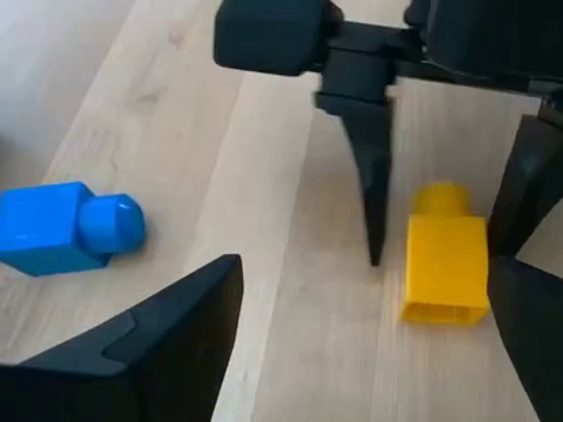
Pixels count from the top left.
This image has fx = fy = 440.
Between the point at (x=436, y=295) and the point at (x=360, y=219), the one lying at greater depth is the point at (x=360, y=219).
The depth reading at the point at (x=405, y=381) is 0.175m.
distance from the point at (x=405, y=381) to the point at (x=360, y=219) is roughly 0.076m
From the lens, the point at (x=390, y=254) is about 0.201m away.
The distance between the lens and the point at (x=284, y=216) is 0.219m.
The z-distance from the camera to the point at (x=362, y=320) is 0.190m.
